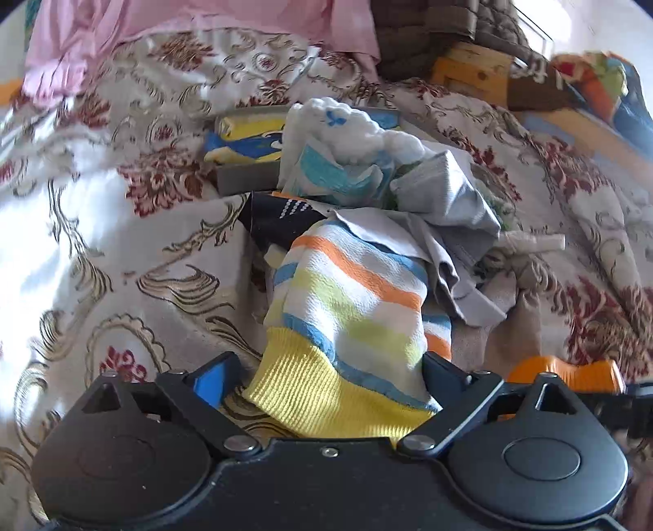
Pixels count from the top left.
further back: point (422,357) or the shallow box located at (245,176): The shallow box located at (245,176).
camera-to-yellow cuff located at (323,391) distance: 12.8 cm.
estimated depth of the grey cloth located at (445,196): 19.1 cm.
